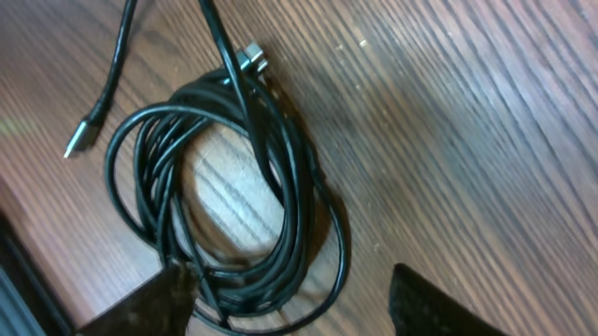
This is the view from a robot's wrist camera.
Q: Say the depth of the surface at (56,19).
A: About 0.189 metres.
Q: I'd like to know the distance between the surface at (309,113) and the surface at (478,189).
A: It's about 0.086 metres.
Q: By what amount is the surface at (190,62) deeper than the surface at (589,191)?
A: My estimate is 0.043 metres.
Q: what depth is the surface at (478,189) at
A: I'd say 0.136 metres.
Q: Find the depth of the surface at (309,113).
A: The camera is 0.152 metres from the surface at (309,113).
Q: How far does the surface at (290,70) lie from the point of view of this shot?
A: Its depth is about 0.151 metres.
Q: From the camera, how far is the surface at (561,303)?
A: About 0.134 metres.
